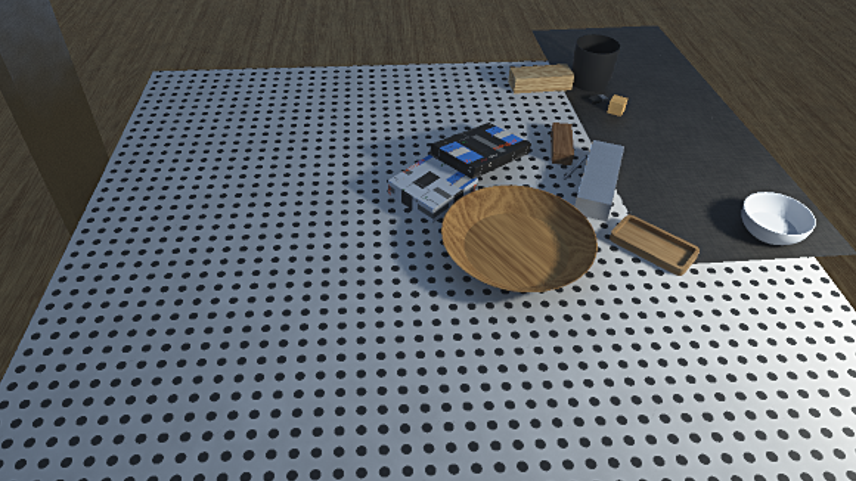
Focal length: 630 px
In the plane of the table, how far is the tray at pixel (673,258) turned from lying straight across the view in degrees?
40 deg.
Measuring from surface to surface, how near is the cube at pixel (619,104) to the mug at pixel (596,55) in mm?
47 millimetres.
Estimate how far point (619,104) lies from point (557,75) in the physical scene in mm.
121 millimetres.
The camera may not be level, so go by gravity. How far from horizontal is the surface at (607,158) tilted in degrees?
0 deg.
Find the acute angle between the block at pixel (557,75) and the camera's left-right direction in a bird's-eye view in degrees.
9 deg.
